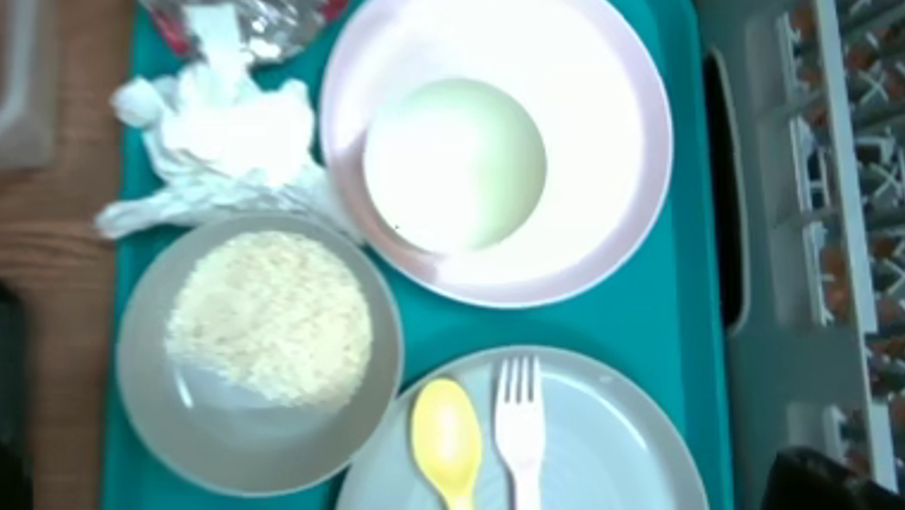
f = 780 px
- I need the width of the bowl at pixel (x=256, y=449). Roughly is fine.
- 12 cm
